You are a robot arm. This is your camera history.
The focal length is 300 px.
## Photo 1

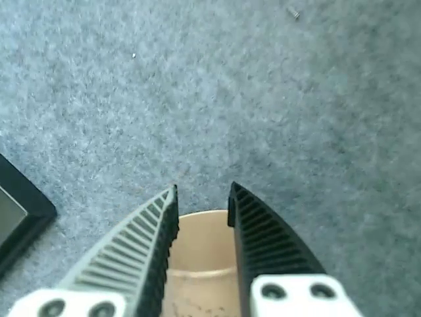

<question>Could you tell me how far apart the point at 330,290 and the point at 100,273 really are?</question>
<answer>roughly 6.2 cm</answer>
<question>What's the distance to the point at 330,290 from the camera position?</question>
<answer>roughly 7.5 cm</answer>
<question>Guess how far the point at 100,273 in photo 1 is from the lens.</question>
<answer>roughly 8.6 cm</answer>
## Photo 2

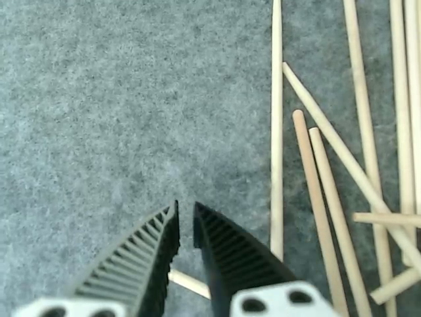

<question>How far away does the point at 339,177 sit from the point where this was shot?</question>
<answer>roughly 15.2 cm</answer>
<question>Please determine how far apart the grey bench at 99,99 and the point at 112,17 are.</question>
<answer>roughly 5.1 cm</answer>
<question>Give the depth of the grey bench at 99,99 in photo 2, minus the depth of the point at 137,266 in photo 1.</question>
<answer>8.8 cm</answer>
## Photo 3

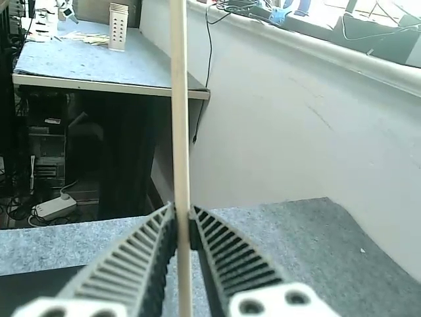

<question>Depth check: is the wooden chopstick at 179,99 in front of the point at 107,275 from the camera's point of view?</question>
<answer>no</answer>
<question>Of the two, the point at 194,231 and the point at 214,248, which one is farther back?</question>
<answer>the point at 194,231</answer>
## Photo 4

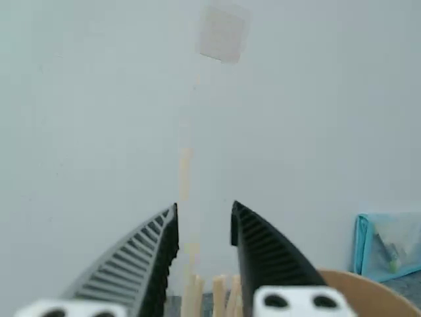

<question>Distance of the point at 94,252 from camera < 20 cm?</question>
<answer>no</answer>
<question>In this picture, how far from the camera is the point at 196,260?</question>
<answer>roughly 43.3 cm</answer>
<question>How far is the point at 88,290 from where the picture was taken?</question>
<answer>roughly 8.0 cm</answer>
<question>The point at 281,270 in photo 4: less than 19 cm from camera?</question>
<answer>yes</answer>
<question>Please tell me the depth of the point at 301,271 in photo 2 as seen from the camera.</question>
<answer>roughly 15.1 cm</answer>
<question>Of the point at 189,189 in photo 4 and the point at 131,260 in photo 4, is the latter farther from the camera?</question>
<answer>no</answer>
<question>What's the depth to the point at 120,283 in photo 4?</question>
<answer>roughly 8.2 cm</answer>
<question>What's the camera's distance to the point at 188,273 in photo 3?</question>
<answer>roughly 12.8 cm</answer>
